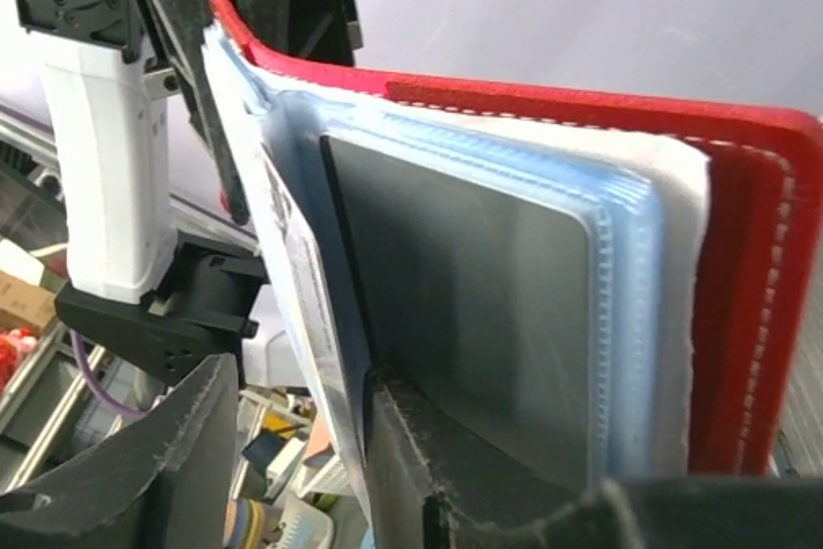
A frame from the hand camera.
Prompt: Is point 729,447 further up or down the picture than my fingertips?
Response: down

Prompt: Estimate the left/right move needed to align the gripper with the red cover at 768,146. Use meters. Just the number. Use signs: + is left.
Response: -0.053

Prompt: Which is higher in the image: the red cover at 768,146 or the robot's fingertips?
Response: the red cover at 768,146

